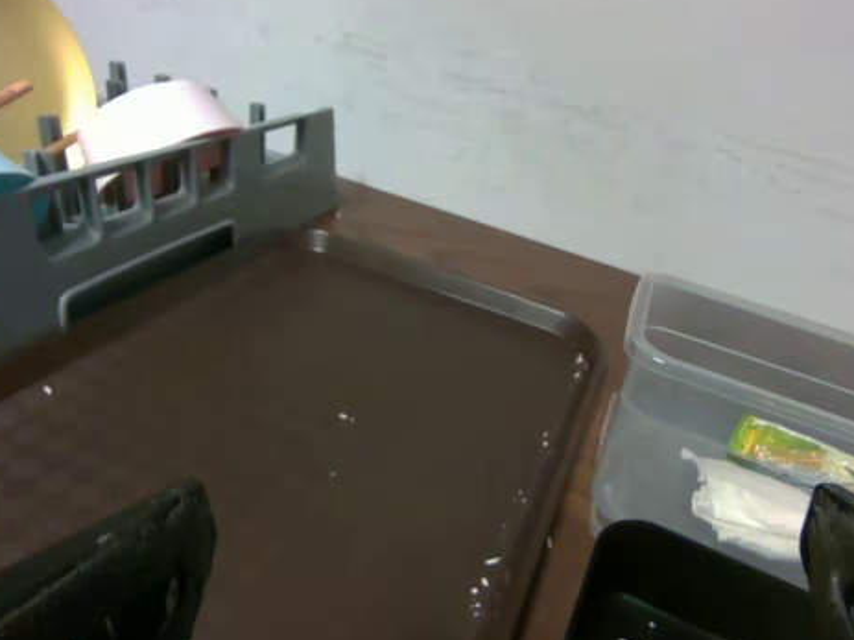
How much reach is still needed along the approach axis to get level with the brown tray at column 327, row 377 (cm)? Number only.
25.2

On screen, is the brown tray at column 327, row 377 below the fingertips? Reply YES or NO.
NO.

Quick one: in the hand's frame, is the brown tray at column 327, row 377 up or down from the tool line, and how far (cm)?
down by 11.9

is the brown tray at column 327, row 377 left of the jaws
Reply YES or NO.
YES.

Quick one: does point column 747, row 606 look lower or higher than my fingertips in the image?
Lower.

